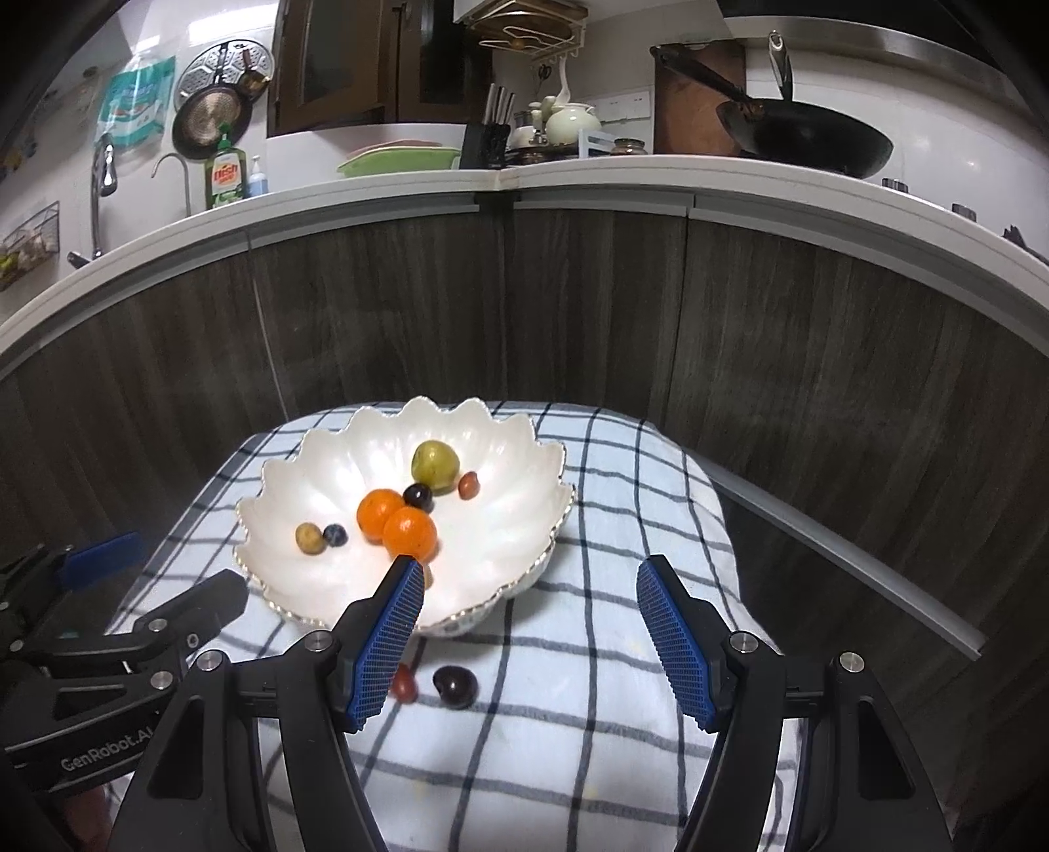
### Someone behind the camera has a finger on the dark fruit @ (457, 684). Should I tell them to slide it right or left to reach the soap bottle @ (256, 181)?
Left

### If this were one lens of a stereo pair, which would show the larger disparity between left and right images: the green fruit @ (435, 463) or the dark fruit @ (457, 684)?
The dark fruit

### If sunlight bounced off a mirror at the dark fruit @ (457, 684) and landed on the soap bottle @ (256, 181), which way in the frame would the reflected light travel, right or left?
Left

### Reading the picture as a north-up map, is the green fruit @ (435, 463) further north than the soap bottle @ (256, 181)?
No

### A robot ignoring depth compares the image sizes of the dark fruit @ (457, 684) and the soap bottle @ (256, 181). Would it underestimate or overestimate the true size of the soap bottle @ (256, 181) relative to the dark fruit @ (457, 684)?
Underestimate

